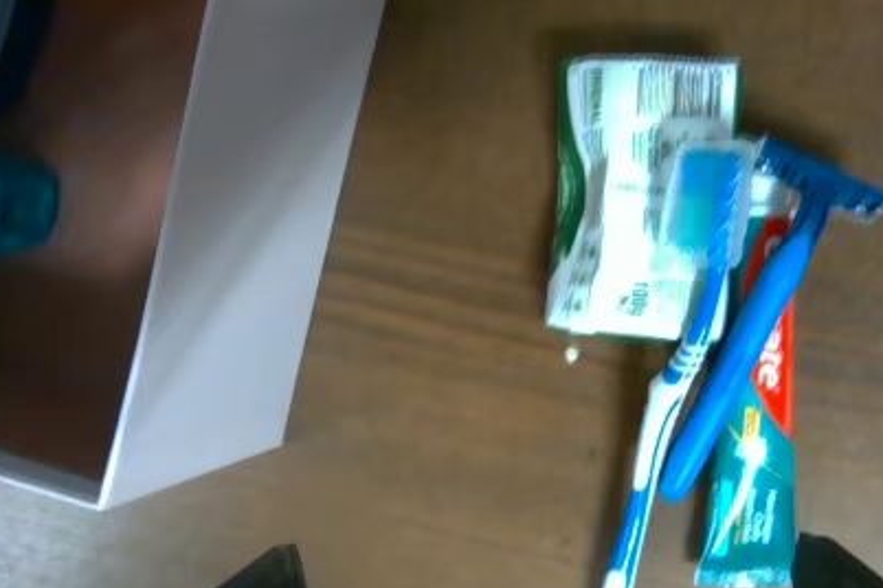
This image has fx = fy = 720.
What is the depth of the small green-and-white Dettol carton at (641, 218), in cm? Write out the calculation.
Actual size ≈ 8.6 cm
Opposite edges: (635, 335), (651, 57)
Size in the image = √((651 − 635)² + (335 − 57)²) = 278 px
Distance = focal length × actual size ÷ size in the image = 720 × 8.6 ÷ 278 = 22.3 cm
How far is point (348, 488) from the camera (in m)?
0.27
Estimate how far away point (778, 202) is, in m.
0.22
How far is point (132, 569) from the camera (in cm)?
28.5
